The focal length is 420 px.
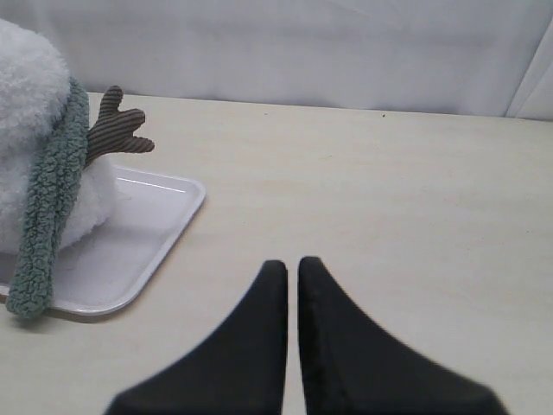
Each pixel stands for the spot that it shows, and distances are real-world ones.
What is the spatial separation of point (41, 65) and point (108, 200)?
13.1 cm

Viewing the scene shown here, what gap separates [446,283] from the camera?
1.264 ft

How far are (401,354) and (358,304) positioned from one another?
302 mm

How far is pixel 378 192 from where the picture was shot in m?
0.502

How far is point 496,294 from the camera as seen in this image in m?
0.378

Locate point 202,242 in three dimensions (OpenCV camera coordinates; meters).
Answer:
(-0.070, 0.050, 0.409)

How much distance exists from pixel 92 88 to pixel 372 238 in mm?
534

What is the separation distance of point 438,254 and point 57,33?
623mm

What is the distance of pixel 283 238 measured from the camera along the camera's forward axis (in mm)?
423

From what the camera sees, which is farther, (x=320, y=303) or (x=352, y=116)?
(x=352, y=116)

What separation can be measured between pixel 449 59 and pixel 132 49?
488 millimetres

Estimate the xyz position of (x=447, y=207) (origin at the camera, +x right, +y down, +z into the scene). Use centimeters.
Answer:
(19.5, 1.9, 48.6)

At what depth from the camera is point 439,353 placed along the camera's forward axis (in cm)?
32.4

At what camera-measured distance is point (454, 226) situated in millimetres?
456

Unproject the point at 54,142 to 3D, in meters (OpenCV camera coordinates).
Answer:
(-0.166, -0.036, 0.323)

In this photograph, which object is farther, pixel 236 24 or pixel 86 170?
pixel 236 24

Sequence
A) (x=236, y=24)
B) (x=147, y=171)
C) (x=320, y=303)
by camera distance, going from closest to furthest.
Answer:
1. (x=320, y=303)
2. (x=147, y=171)
3. (x=236, y=24)

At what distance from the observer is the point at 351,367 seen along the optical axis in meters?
0.063

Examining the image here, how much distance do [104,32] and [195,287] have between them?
472mm

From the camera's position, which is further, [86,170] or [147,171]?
[147,171]

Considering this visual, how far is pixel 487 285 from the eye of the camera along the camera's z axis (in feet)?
1.269

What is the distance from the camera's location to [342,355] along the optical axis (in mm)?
68

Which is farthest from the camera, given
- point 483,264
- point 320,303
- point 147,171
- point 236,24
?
point 236,24
